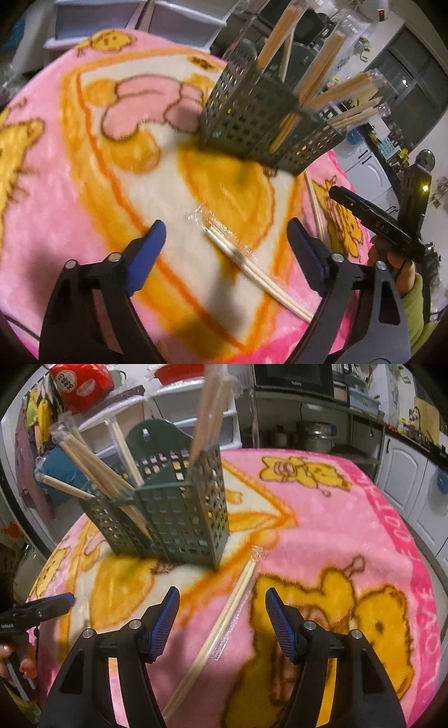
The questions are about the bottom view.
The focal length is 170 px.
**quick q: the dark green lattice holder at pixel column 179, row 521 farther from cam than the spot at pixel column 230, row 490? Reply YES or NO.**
NO

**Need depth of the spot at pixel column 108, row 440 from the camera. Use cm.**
That's 51.2 centimetres.

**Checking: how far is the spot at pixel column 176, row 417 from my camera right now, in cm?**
About 52.4 centimetres.

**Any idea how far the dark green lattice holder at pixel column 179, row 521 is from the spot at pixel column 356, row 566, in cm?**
19.8 centimetres or so.

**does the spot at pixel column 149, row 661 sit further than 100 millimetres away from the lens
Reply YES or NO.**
NO

